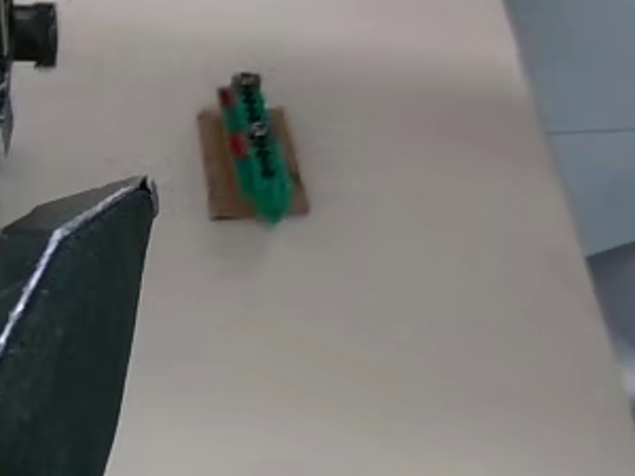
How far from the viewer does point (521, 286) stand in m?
0.238

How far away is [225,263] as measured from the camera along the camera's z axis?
9.06 inches

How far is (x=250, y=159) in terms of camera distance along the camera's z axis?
0.767 ft

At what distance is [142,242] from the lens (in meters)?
0.097

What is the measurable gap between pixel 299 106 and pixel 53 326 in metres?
0.200

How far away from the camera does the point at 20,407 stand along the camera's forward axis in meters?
0.068

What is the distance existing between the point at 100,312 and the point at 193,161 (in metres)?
0.167

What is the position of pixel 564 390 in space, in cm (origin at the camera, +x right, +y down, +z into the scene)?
(6.5, 4.0, 22.1)

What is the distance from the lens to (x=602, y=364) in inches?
8.91

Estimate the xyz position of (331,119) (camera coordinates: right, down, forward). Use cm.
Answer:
(0.4, -3.8, 26.5)

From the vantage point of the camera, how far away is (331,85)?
0.274m

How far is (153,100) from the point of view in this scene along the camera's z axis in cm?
26.0

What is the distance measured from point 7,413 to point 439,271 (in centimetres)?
18.1

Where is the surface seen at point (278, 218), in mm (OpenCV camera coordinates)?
(-11, -6, 237)

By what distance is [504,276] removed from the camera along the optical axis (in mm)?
239
